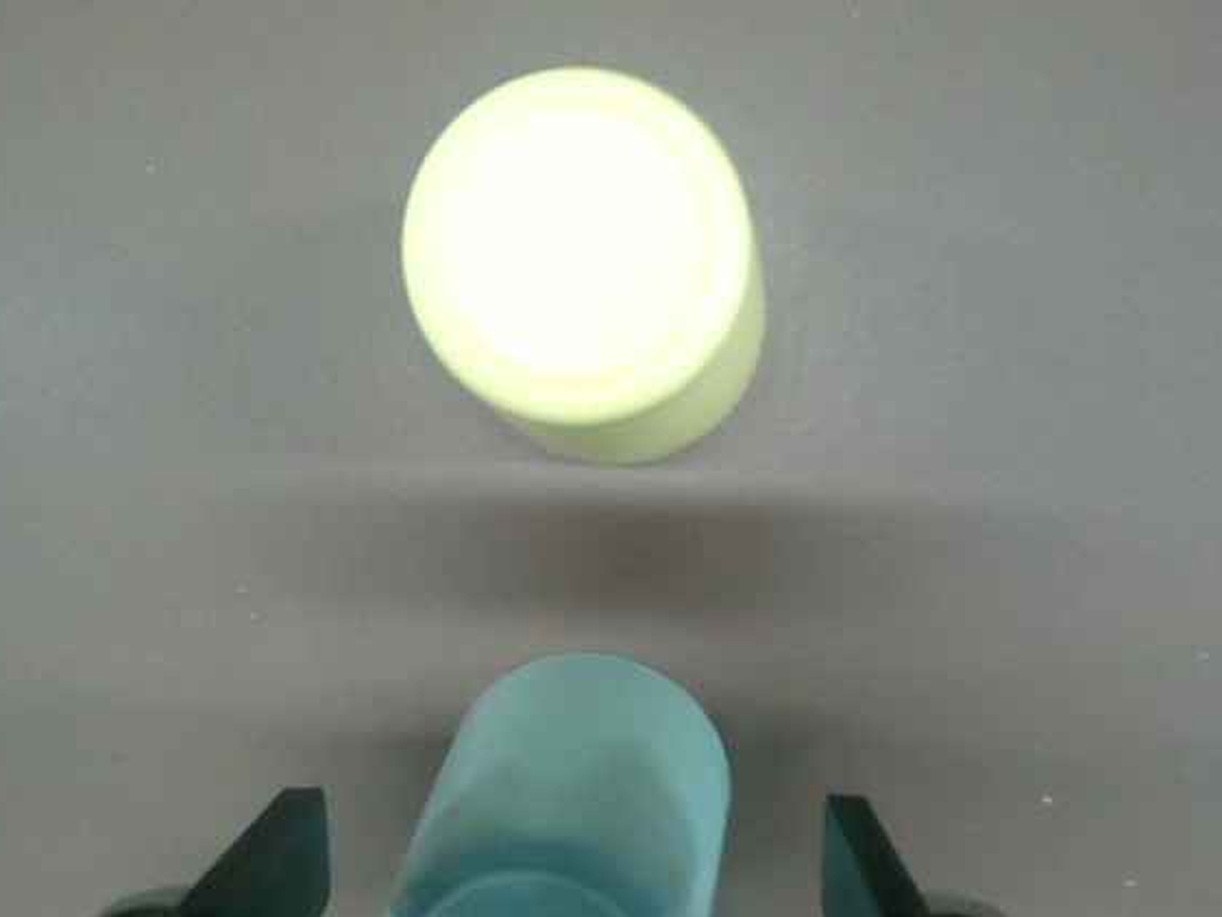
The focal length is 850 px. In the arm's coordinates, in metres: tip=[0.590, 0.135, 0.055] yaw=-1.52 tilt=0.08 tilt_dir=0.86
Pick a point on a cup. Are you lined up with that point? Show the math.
Cup: at (558, 870)
Going straight down, the gripper lands at: (583, 815)
Gap right in the picture ≈ -0.002 m
Gap up in the picture ≈ 0.000 m
Picture right, in the arm's axes = (cos(yaw), sin(yaw)) = (cos(-1.52), sin(-1.52)) = (0.051, -0.999)
Picture up, in the arm's axes = (-sin(yaw), cos(yaw)) = (0.999, 0.051)
Move = gap right × picture right + gap up × picture up = -0.002 × (0.051, -0.999) + 0.000 × (0.999, 0.051) = (0.000, 0.002) m
New position = tip + move = (0.590, 0.135) + (0.000, 0.002) = (0.590, 0.137) m
Length of the move = √(0.000² + 0.002²) = 0.002 m
Lined up (within 0.02 m)? 0.002 < 0.02, so yes
